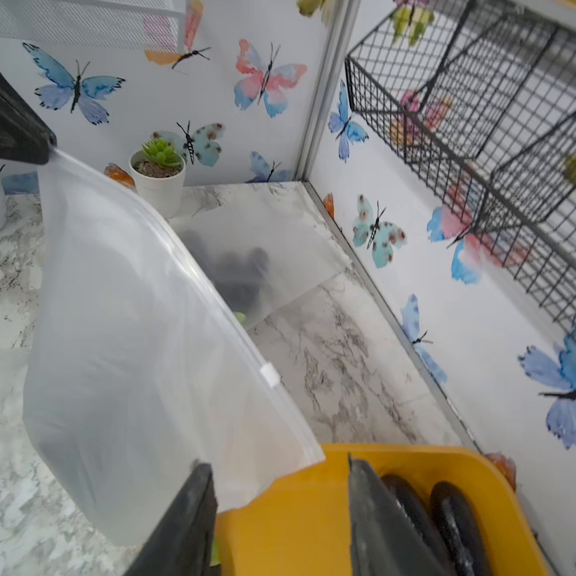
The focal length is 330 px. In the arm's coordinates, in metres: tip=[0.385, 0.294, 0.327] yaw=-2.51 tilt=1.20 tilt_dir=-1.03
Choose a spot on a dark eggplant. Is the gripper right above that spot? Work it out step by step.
Dark eggplant: pixel (453, 515)
Where the gripper would land: (202, 574)
Gap right in the picture ≈ 0.260 m
Gap up in the picture ≈ 0.050 m
Picture right, in the arm's axes = (cos(yaw), sin(yaw)) = (cos(-2.51), sin(-2.51)) = (-0.807, -0.590)
Picture up, in the arm's axes = (-sin(yaw), cos(yaw)) = (0.590, -0.807)
Move = gap right · picture right + gap up · picture up = 0.260 · (-0.807, -0.590) + 0.050 · (0.590, -0.807) = (-0.180, -0.194) m
Goal = tip + move = (0.385, 0.294) + (-0.180, -0.194) = (0.205, 0.100) m
Distance to move = √((-0.180)² + (-0.194)²) = 0.265 m
Lined up (within 0.02 m)? 0.265 ≥ 0.02, so no
